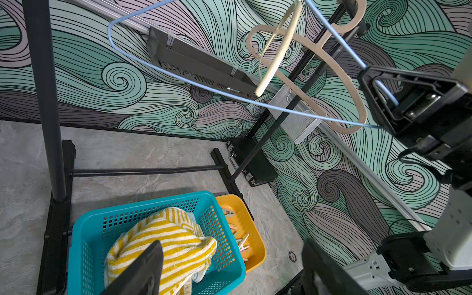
<question>Report the depth value at the striped towel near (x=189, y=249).</question>
<answer>Around 0.364 metres</answer>
<question>Before grasping the striped towel, should you move the gripper right?</question>
<answer>No</answer>
<question>What up/down adjustment of the end effector, in its own frame, centers it on the striped towel?</question>
<answer>0.258 metres down</answer>
